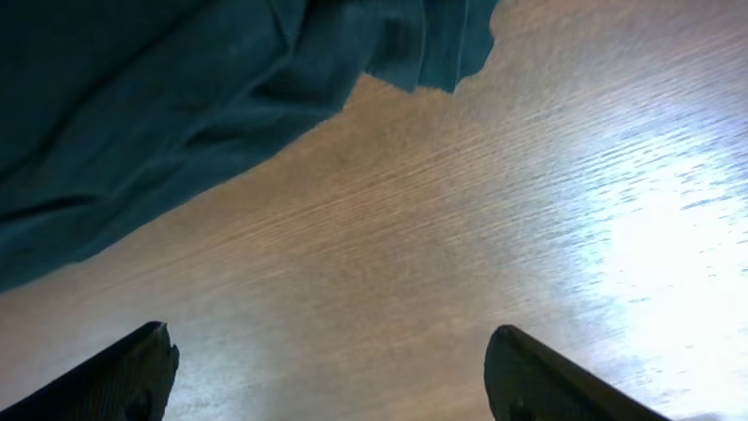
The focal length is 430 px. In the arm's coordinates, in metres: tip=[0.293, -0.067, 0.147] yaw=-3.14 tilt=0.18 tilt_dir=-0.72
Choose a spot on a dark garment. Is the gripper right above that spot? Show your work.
Dark garment: pixel (121, 69)
Going straight down, the gripper lands at: (367, 163)
Error right in the picture ≈ -0.140 m
Error up in the picture ≈ 0.050 m
Picture right, in the arm's axes = (cos(yaw), sin(yaw)) = (cos(-3.14), sin(-3.14)) = (-1.000, -0.002)
Picture up, in the arm's axes = (-sin(yaw), cos(yaw)) = (0.002, -1.000)
Move = error right × picture right + error up × picture up = -0.140 × (-1.000, -0.002) + 0.050 × (0.002, -1.000) = (0.140, -0.050) m
Goal = tip + move = (0.293, -0.067) + (0.140, -0.050) = (0.433, -0.117) m
Distance to move = √(0.140² + (-0.050)²) = 0.149 m
Lined up (within 0.02 m)? 0.149 ≥ 0.02, so no
